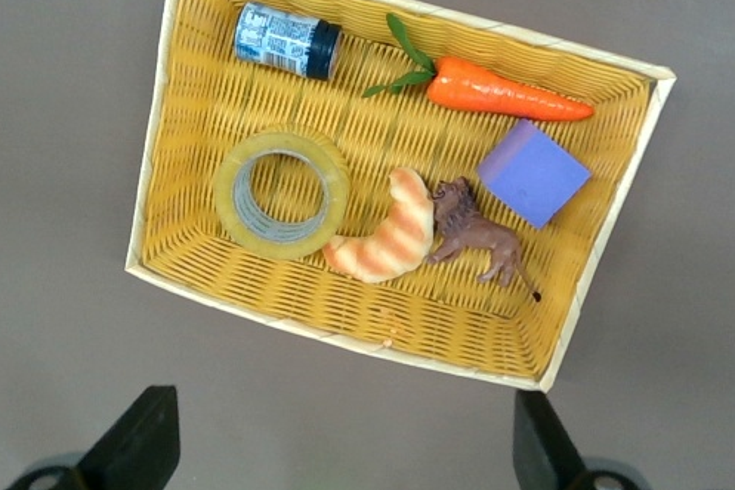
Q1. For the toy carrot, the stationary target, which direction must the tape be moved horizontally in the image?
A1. Right

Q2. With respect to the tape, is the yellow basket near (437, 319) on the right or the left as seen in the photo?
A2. Right

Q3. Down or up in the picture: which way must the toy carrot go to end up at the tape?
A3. Down

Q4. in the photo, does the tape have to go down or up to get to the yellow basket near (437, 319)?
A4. Down

